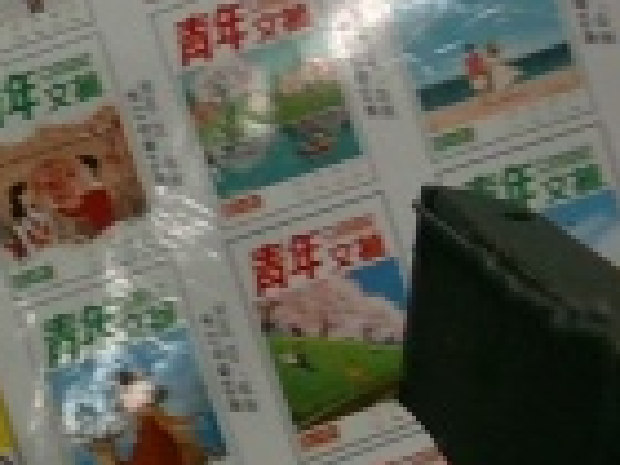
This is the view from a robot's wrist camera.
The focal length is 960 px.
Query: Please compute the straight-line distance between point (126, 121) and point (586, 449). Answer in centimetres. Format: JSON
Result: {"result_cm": 9.6}
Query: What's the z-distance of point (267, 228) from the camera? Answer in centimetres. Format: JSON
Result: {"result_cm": 16.0}
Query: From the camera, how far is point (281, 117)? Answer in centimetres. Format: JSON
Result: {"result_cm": 16.1}
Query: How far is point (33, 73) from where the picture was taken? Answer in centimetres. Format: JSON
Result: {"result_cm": 15.1}
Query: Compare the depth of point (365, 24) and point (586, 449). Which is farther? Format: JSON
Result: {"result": "point (365, 24)"}
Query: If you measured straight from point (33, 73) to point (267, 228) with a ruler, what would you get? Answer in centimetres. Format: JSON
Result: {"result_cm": 4.6}
